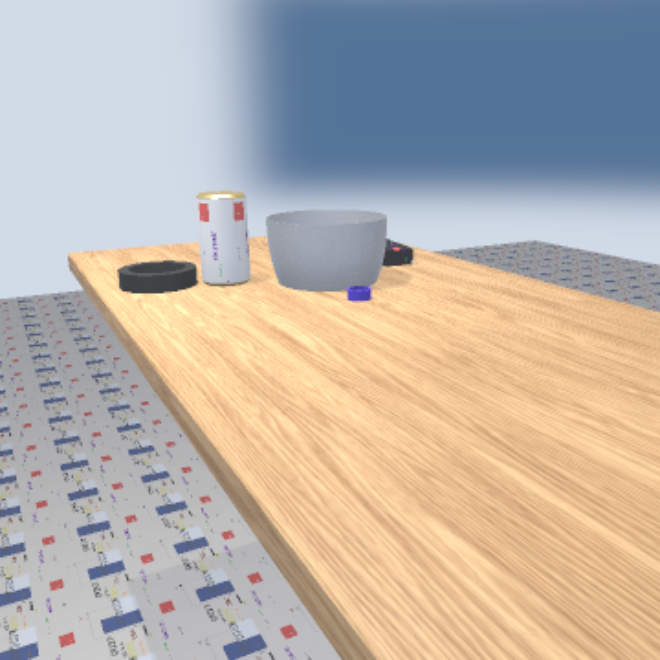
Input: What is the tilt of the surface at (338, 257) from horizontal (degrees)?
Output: Around 83 degrees
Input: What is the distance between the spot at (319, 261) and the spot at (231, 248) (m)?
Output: Around 0.129 m
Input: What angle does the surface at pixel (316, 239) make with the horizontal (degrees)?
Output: Around 88 degrees
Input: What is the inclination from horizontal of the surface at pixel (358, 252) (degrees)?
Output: Around 84 degrees
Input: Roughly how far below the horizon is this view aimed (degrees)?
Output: Around 16 degrees
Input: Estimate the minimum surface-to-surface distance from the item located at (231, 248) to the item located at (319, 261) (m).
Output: Around 0.026 m
